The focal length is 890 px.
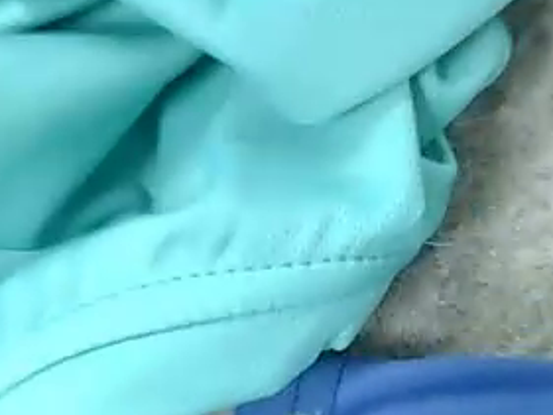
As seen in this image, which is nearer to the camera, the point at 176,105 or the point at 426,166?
the point at 426,166

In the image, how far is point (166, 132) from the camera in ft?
0.595

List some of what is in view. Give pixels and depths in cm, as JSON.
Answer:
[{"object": "crumpled teal shirt", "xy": [89, 124], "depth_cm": 16.8}]

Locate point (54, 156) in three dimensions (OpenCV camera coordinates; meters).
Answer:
(-0.040, -0.009, 0.168)

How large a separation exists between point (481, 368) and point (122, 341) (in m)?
0.067

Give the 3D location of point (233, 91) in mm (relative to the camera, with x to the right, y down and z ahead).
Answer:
(-7, -20, 158)

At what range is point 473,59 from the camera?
0.158m

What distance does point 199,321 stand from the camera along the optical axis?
0.147 m

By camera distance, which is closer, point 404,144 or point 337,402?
point 404,144

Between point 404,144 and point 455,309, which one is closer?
point 404,144

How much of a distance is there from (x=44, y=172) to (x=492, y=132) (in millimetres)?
88

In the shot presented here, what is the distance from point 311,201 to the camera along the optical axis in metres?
0.149

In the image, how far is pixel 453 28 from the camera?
0.151 metres

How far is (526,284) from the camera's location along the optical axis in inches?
6.89

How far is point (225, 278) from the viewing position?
14.7 cm

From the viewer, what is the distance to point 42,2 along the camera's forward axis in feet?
0.529

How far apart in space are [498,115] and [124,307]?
85 millimetres

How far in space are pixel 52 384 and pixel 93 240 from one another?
25 millimetres
